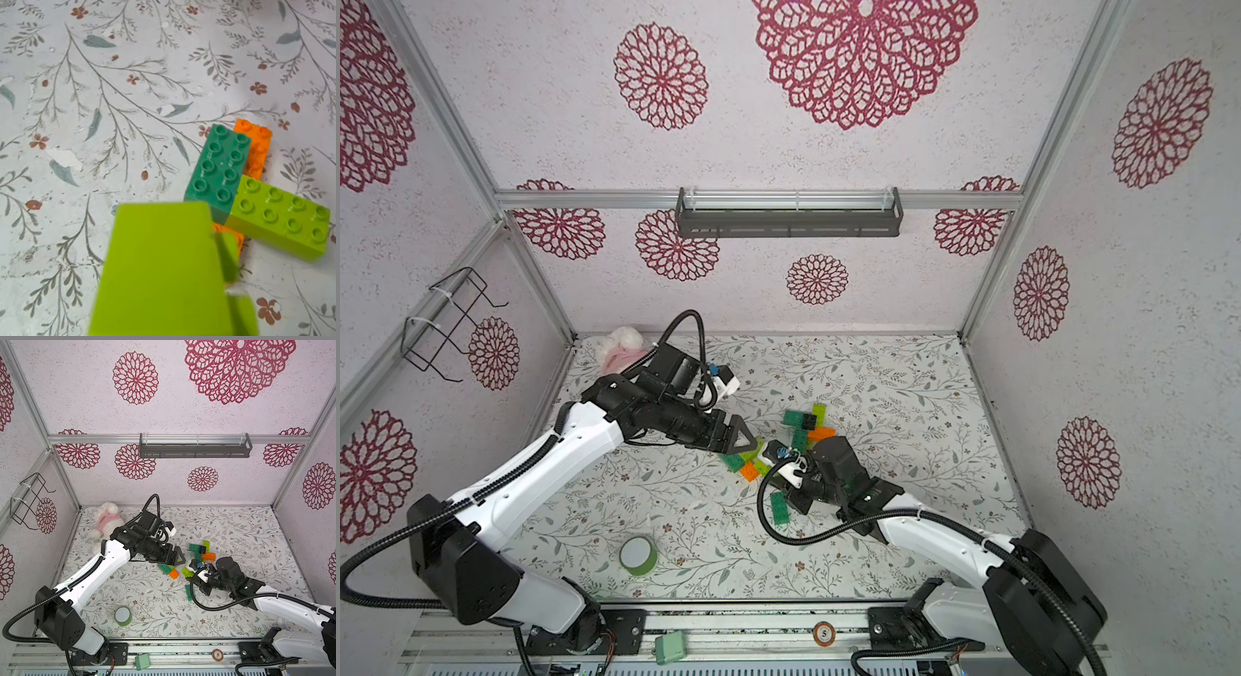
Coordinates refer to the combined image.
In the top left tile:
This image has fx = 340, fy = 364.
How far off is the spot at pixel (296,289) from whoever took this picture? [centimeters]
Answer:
The depth is 23.6 cm.
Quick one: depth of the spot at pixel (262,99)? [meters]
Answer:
0.330 m from the camera.
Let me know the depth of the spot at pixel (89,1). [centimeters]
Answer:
About 38.7 cm from the camera.
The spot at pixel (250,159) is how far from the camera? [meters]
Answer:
I'd say 0.265 m.
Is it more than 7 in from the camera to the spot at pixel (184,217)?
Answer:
nope
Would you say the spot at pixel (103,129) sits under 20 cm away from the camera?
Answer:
nope
